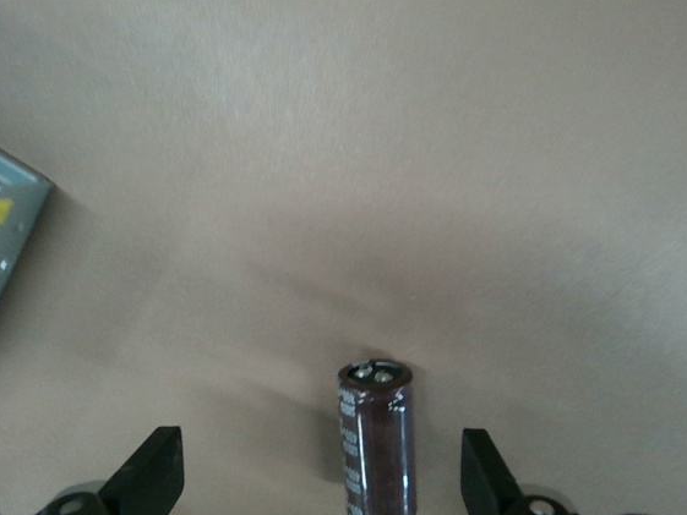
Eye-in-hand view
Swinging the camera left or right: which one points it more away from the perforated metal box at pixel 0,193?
right
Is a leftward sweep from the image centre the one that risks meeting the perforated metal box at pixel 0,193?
yes
